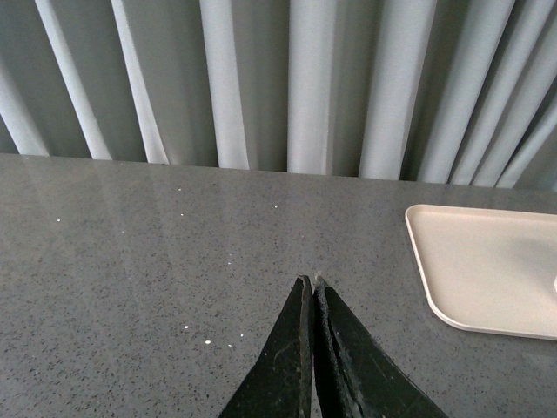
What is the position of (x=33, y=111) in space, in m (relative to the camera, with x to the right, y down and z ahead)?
(-0.451, -0.191, 0.635)

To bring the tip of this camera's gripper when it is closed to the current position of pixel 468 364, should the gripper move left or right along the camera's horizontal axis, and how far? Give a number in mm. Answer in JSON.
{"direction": "right", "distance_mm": 168}

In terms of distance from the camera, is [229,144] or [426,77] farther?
[229,144]

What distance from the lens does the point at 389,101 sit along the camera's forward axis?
52.8cm

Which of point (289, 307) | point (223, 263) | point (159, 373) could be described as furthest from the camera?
point (223, 263)

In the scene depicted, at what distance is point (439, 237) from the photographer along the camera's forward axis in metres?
0.477

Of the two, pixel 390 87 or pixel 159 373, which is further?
pixel 390 87

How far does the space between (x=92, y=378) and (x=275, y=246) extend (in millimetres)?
243

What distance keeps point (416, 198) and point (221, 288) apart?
0.352 m

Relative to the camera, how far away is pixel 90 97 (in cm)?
58.1

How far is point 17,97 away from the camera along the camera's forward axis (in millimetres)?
608

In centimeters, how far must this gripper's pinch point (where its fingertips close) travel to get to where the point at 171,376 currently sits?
25.7

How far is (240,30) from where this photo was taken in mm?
488

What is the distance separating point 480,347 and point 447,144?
1.088ft

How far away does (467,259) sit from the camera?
1.439 feet

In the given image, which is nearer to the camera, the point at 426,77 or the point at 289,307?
the point at 289,307

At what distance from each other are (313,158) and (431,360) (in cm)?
37.8

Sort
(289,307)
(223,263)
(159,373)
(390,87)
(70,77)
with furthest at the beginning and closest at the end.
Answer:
(70,77), (390,87), (223,263), (159,373), (289,307)

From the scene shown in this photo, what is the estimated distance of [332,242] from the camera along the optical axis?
0.463m

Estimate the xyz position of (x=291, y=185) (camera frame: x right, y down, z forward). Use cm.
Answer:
(2.4, -4.8, 59.2)

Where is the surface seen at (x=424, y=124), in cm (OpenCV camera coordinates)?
(24.3, -14.8, 57.2)

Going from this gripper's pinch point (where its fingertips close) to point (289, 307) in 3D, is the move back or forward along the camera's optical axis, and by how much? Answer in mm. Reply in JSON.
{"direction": "back", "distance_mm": 19}

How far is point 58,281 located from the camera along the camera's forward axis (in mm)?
399

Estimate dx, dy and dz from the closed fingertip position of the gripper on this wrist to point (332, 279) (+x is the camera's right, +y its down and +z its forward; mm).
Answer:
(56, 55, 304)

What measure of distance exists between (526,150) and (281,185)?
39.3 centimetres

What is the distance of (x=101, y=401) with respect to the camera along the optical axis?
28.6 centimetres

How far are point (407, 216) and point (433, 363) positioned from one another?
226 millimetres
